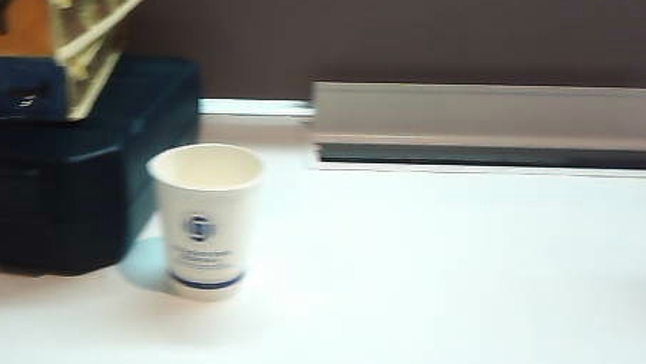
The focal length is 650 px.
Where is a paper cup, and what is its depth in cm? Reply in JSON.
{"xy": [208, 238], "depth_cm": 39.6}
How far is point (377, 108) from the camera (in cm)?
70.2
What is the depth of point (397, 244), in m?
0.493
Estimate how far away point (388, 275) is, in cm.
45.3
